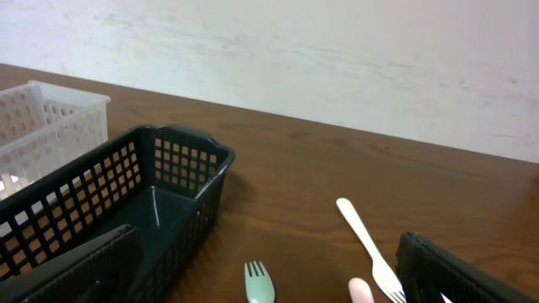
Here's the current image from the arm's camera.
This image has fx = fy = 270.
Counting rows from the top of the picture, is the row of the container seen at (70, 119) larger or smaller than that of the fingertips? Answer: Smaller
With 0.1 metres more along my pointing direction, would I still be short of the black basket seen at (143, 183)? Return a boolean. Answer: True
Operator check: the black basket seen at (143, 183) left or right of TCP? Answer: Left
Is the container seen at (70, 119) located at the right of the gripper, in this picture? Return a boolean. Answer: False
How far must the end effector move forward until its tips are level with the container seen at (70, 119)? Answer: ~0.208 metres
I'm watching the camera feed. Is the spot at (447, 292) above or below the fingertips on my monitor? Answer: Below
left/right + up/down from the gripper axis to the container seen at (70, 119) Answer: 0.215 metres to the left; 0.020 metres down
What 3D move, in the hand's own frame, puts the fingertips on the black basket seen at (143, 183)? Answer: 0.155 metres to the left; 0.107 metres down; 0.217 metres forward
